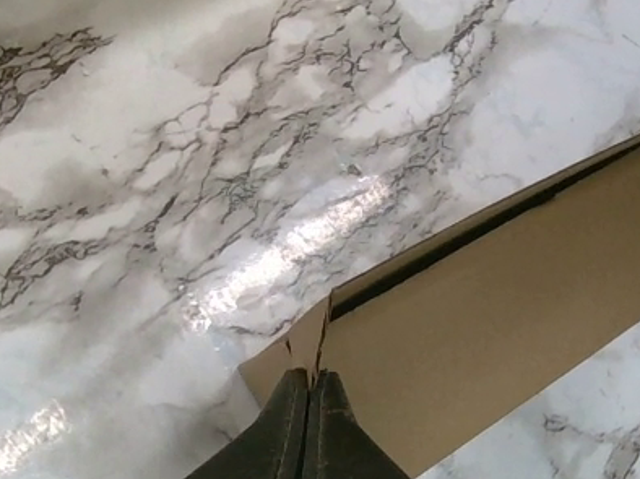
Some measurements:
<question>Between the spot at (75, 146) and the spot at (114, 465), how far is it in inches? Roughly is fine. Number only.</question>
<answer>5</answer>
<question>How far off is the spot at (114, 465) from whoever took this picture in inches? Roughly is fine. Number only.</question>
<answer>9</answer>
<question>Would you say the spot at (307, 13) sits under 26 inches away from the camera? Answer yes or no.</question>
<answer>yes</answer>
